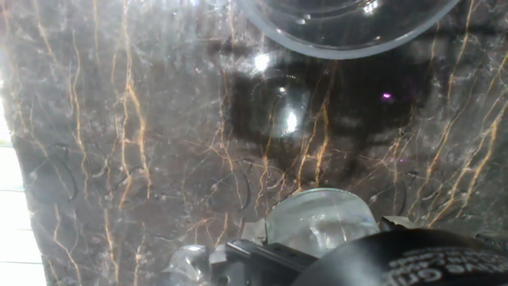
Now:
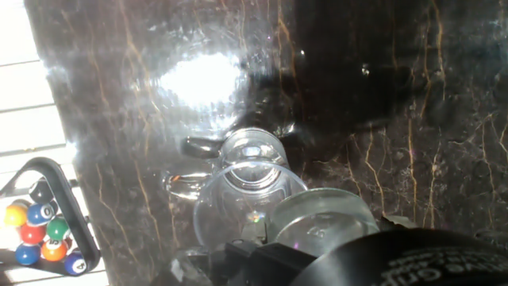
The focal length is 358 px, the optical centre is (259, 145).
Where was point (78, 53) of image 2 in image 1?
out of view
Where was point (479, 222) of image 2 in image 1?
out of view
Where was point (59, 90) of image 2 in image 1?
out of view
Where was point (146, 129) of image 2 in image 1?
out of view
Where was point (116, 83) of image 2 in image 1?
out of view
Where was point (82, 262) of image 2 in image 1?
out of view
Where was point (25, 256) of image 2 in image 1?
out of view
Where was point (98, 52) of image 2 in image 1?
out of view
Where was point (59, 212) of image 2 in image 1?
out of view
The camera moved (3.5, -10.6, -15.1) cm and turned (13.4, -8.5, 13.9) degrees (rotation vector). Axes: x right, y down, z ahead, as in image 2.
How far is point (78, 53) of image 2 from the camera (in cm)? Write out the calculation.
Match in image 1: out of view, so can't triangulate
Depth ≈ 35.1 cm
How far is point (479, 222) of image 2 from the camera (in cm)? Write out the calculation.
Match in image 1: out of view, so can't triangulate
Depth ≈ 42.0 cm
